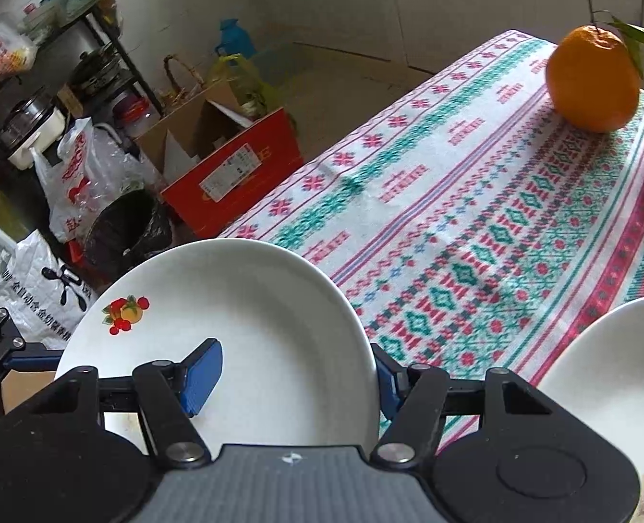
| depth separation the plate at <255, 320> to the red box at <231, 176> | 55.2 cm |
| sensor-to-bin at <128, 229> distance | 86.9 cm |
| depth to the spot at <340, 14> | 109.9 cm |
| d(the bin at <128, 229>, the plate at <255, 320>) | 87.0 cm |
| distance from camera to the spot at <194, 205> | 70.2 cm |
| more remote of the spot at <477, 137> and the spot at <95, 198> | The spot at <95, 198> |
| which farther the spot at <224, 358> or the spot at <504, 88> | The spot at <504, 88> |
